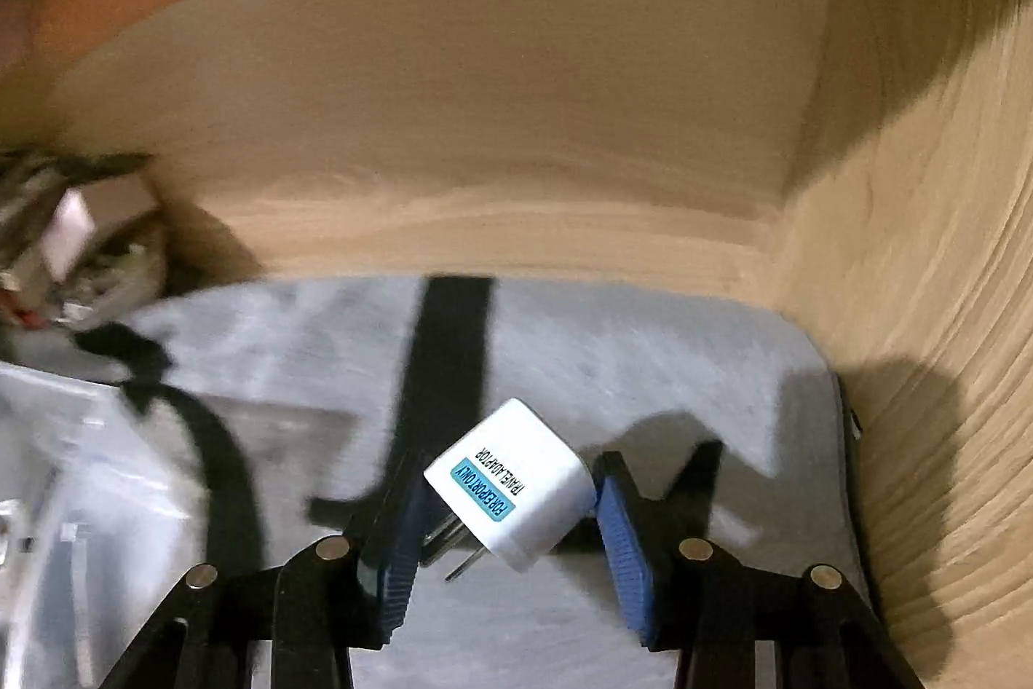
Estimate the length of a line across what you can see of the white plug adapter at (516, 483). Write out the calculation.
Physical size ≈ 2.9 cm
Endpoints: (466, 527), (564, 442)
Size in pixels = √((564 - 466)² + (527 - 442)²) = 130 px
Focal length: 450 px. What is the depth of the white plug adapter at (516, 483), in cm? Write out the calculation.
Distance = focal length · physical size / size in pixels = 450 · 2.9 / 130 = 10.0 cm
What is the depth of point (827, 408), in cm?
17.3
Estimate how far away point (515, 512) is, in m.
0.096
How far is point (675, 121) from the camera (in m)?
0.216
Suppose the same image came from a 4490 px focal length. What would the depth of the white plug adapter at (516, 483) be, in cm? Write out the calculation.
Distance = focal length · physical size / size in pixels = 4490 · 2.9 / 130 = 100.2 cm
